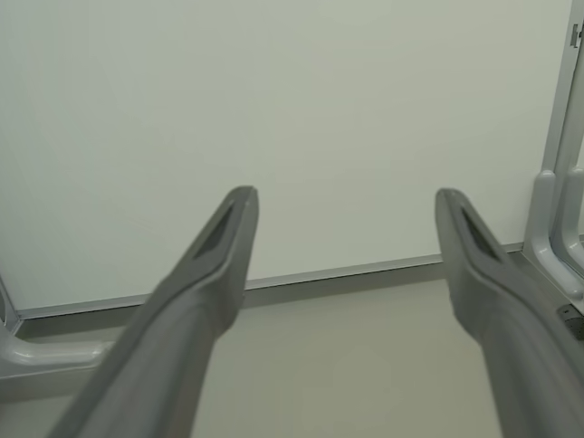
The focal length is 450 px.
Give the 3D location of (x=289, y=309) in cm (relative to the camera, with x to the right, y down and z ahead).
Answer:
(-0.2, 17.0, 86.1)

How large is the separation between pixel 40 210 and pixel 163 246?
18.9cm

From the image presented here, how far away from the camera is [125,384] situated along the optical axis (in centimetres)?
6.5

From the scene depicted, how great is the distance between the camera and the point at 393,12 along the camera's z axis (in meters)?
0.612

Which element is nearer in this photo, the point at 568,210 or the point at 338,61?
the point at 338,61

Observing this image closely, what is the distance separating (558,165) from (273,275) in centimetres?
56.5

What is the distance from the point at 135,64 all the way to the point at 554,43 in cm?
64.7

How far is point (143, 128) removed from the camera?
25.98 inches

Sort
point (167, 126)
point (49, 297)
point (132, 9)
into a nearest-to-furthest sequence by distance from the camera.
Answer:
point (132, 9) < point (167, 126) < point (49, 297)

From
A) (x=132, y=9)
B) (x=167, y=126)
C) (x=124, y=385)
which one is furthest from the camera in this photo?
(x=167, y=126)

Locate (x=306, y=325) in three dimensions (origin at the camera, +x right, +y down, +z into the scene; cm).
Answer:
(2.9, 19.1, 82.3)

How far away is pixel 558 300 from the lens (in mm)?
757

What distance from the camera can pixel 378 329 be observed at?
798 mm

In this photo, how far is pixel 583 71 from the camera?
69.2 cm

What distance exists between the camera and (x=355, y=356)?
75.4 cm

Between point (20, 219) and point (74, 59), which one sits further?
point (20, 219)

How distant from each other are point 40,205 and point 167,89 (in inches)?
10.63

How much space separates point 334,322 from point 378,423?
210 millimetres

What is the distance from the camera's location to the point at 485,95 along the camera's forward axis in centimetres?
69.2

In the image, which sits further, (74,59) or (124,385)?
(74,59)

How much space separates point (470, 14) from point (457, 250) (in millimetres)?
664

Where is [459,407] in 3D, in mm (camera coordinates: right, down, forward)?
(245, 276, 650)

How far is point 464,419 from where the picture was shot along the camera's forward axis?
0.635 metres
